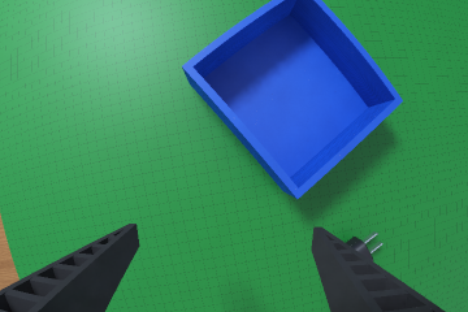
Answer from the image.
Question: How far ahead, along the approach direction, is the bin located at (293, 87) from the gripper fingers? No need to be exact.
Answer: 14 centimeters.

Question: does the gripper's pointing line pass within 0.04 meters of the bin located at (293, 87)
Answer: No.

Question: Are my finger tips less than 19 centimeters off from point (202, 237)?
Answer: Yes.

